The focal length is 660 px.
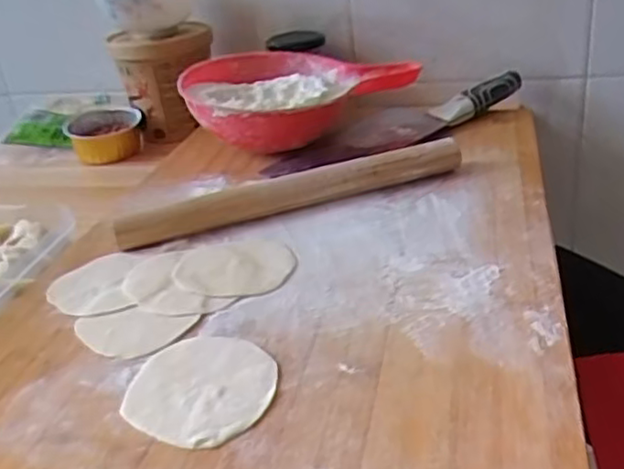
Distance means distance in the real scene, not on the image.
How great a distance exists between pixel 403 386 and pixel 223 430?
0.093 meters

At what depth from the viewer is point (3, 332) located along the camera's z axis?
41.6 cm

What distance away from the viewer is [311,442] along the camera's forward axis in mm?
310

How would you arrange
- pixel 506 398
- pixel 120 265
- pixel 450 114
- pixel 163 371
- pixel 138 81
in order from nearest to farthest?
pixel 506 398, pixel 163 371, pixel 120 265, pixel 450 114, pixel 138 81

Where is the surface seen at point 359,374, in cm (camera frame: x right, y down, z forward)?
(2.5, 7.4, 35.1)

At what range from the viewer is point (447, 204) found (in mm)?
505

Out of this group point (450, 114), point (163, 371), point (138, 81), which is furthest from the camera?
point (138, 81)

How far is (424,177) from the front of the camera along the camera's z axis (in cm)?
54.5

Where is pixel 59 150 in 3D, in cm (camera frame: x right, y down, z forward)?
(-28.4, -9.4, 73.9)

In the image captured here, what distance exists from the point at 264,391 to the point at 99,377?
0.320ft

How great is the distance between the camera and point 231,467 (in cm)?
30.2

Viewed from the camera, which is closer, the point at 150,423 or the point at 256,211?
the point at 150,423

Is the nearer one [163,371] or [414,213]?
[163,371]

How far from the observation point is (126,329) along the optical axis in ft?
1.334

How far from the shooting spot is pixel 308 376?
1.146 ft

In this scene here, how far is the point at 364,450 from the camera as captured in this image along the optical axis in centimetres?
30.4

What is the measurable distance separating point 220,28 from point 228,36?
28 mm

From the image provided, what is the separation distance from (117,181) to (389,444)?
444 millimetres

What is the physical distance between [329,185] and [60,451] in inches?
10.97

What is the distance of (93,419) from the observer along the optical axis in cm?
34.0

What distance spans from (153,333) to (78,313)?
6.1 centimetres

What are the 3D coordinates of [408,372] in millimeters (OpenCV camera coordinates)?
(51, 72, 347)

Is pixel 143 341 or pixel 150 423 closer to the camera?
pixel 150 423
